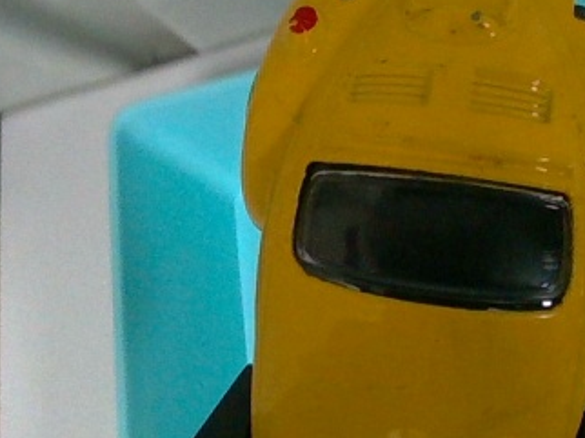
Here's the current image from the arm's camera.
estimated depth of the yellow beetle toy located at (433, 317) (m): 0.071
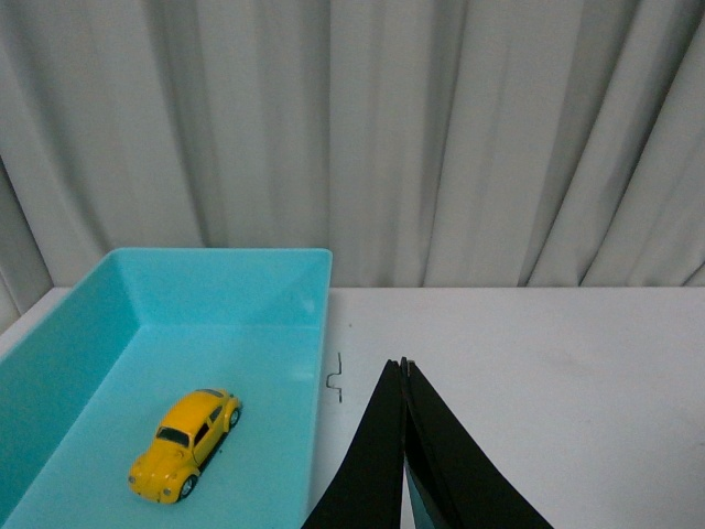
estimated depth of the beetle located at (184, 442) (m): 0.340
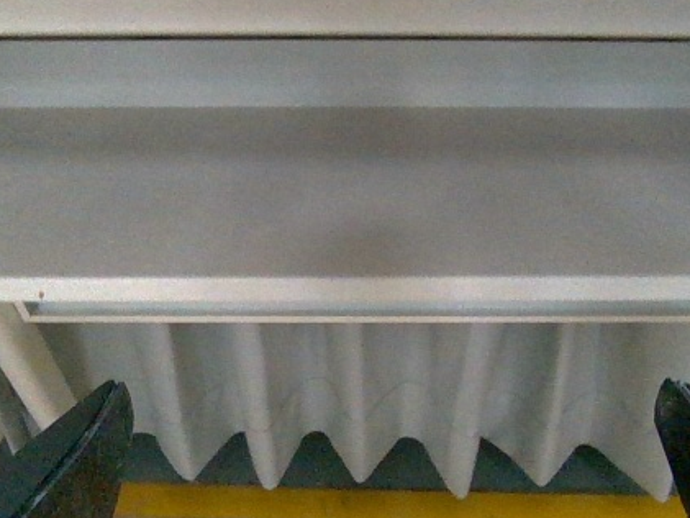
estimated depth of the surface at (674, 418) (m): 0.096
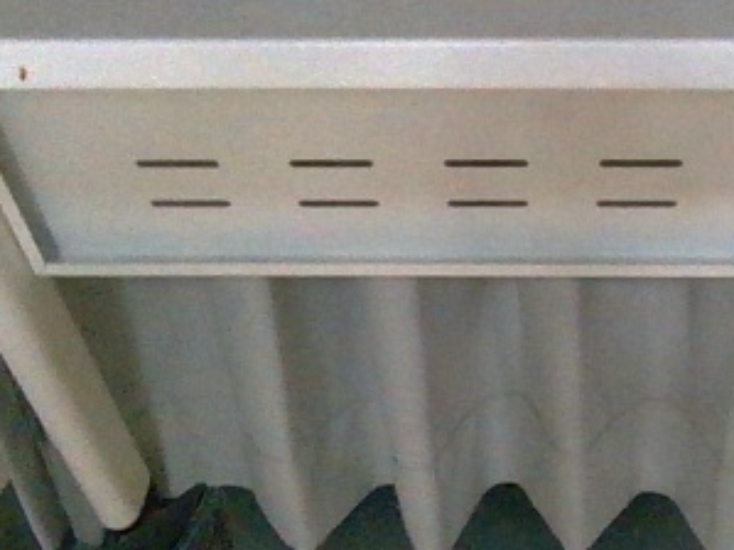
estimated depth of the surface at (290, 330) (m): 0.725
